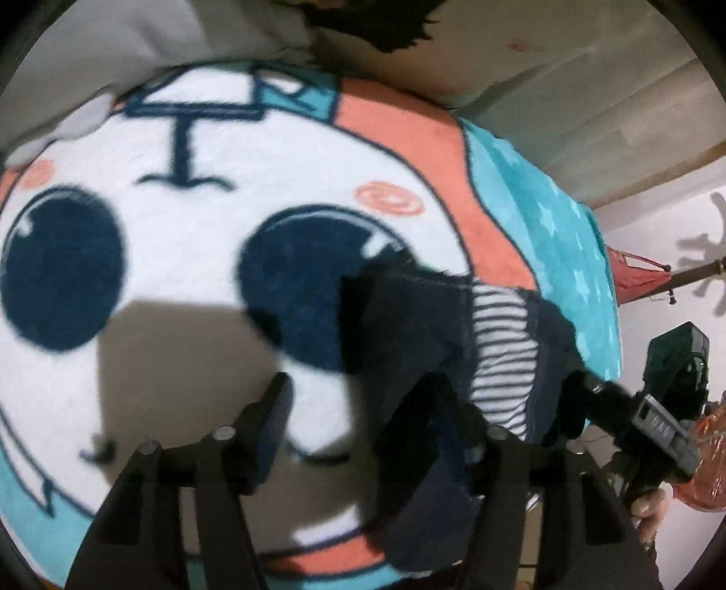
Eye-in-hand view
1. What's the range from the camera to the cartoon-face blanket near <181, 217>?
108 millimetres
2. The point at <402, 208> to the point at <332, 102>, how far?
94 millimetres
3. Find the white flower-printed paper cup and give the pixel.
I can't tell, because I don't see any white flower-printed paper cup.
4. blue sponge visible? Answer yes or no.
no
